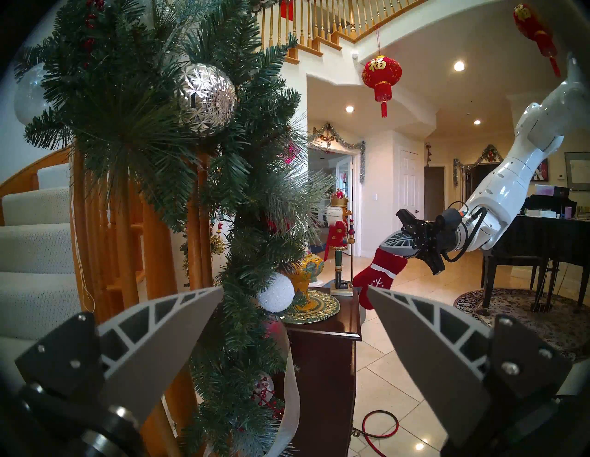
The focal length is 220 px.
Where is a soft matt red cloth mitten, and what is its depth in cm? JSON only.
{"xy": [378, 276], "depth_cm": 41.5}
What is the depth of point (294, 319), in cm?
61.0
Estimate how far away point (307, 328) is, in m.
0.58
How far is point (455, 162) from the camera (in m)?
4.43
